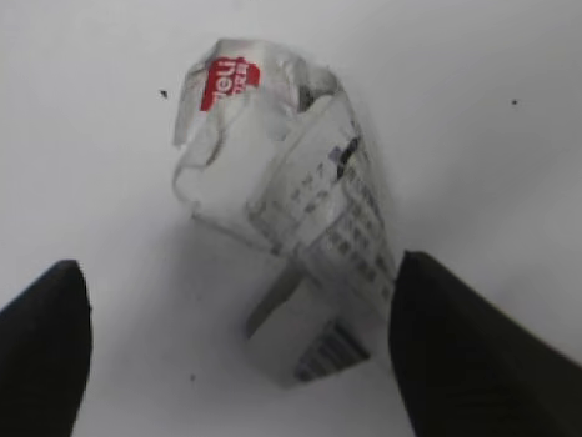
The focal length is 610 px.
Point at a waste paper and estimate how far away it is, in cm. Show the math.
Pixel: (284, 190)
Opposite edges: (215, 43), (366, 360)
Apparent size = √((366 − 215)² + (360 − 43)²) = 351 px
True size ≈ 9.3 cm
Depth = focal length × true size / apparent size = 610 × 9.3 / 351 = 16.2 cm
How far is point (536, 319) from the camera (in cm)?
16.8
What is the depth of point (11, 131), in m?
0.17
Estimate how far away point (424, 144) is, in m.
0.16
